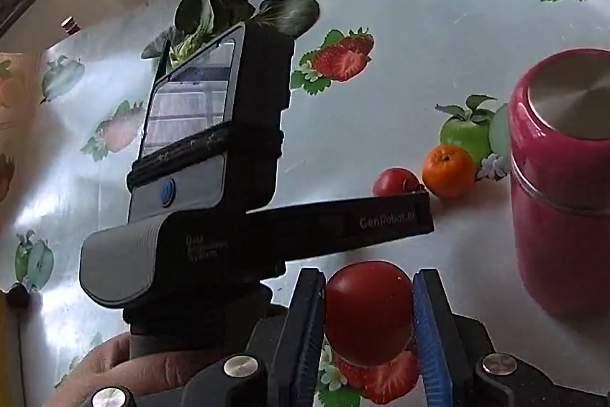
[request] will need to grip the small orange at [447, 170], how wide is it
[reply] 3.5 cm.
[request] What's the depth to the small orange at [447, 170]?
[reply] 28.0 cm.
[request] Please report the distance between the lens and the pink bottle.
[reply] 13.6 cm.
